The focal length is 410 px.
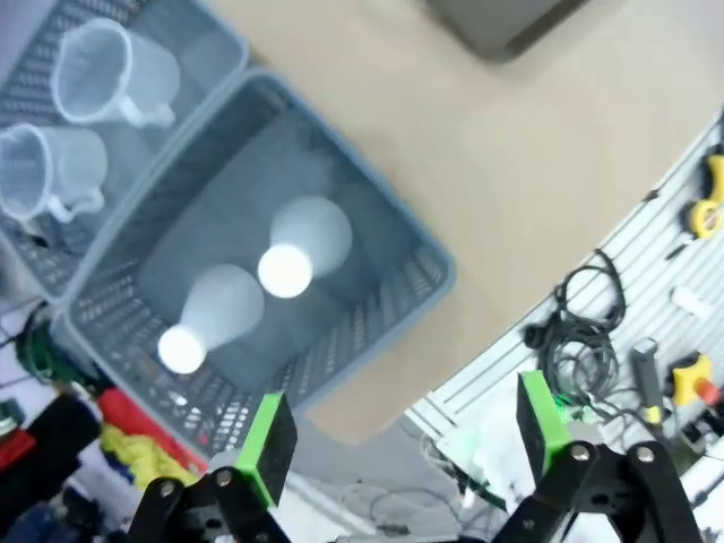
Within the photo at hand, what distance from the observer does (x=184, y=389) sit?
398mm

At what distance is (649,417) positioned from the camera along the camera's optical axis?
59.1 centimetres

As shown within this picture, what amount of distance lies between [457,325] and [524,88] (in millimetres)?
270

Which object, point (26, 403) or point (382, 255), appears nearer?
point (382, 255)

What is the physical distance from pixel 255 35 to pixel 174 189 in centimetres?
18.7

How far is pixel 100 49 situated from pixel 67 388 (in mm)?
1577

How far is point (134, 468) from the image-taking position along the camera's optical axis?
1.28 metres

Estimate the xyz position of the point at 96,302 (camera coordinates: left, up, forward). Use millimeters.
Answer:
(278, -25, 363)

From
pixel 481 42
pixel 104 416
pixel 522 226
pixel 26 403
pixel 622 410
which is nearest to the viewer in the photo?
pixel 481 42

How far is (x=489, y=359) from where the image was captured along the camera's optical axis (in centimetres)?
61.0

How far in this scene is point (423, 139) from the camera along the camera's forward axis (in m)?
0.40

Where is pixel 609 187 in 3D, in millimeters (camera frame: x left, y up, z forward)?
(-279, 104, 404)

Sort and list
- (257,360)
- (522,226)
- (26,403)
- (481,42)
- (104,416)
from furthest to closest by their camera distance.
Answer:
(26,403) > (104,416) > (257,360) > (522,226) > (481,42)

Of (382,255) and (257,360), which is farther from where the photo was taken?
(257,360)

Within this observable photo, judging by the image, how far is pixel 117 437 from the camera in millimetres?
1280

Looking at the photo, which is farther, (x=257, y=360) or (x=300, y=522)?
(x=300, y=522)

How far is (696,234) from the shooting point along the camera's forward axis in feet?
1.69

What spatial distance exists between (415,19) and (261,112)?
186 millimetres

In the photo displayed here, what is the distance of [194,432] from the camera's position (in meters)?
0.37

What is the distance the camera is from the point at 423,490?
1.60 meters

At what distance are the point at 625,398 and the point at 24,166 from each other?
3.101 ft

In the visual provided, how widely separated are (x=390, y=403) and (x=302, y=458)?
4.178ft

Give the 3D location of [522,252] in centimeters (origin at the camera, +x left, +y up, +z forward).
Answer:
(-17.2, 2.8, 42.7)
